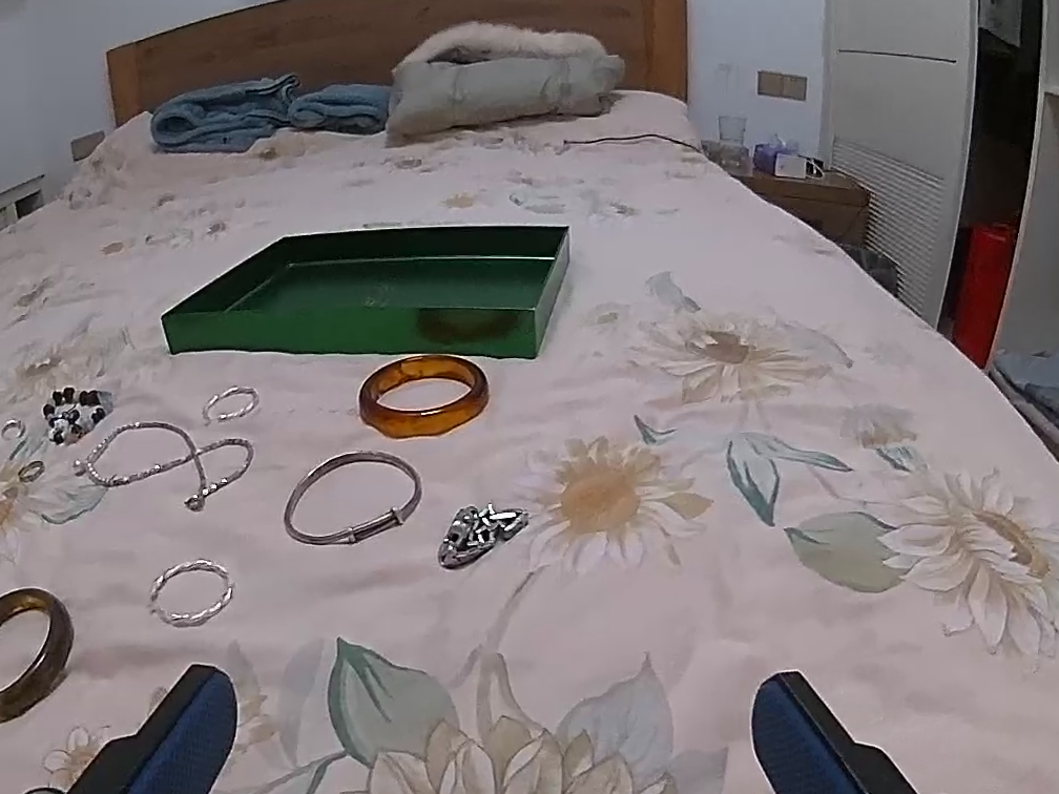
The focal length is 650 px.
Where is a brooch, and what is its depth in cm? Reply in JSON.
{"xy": [477, 534], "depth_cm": 28.5}
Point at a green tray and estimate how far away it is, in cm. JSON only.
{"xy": [365, 324], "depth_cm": 42.3}
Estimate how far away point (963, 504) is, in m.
0.267
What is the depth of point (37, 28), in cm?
145.8
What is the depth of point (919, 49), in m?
1.039
